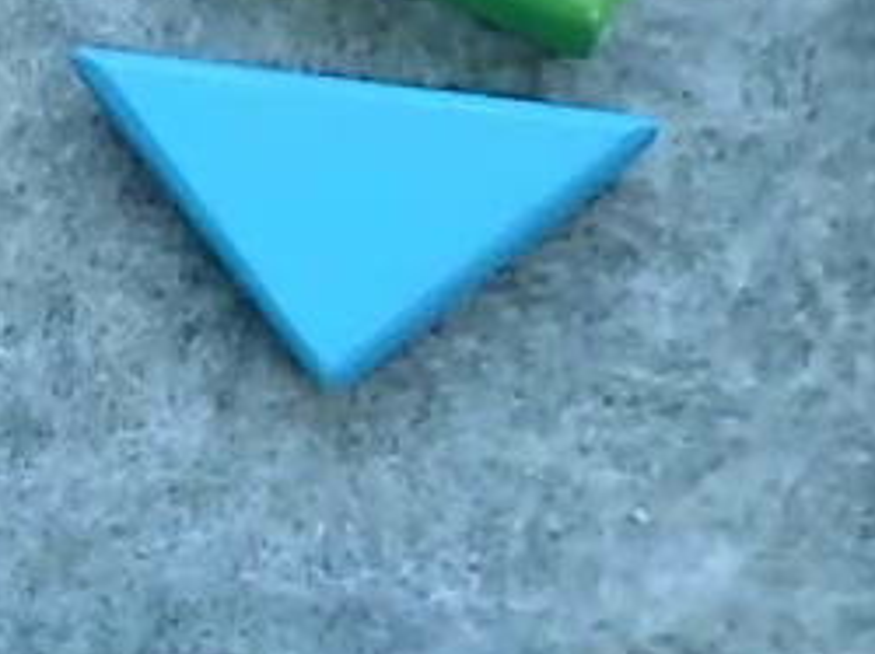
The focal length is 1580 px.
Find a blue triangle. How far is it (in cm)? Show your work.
Pixel: (369, 183)
Edge pixels: (328, 386), (366, 81)
Span in pixels = sqrt((366 - 328)^2 + (386 - 81)^2) = 307 px
True span: about 2.4 cm
Distance = focal length * true span / span in pixels = 1580 * 2.4 / 307 = 12.4 cm
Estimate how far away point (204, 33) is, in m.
0.13
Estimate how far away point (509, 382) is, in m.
0.13
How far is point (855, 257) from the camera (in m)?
0.13
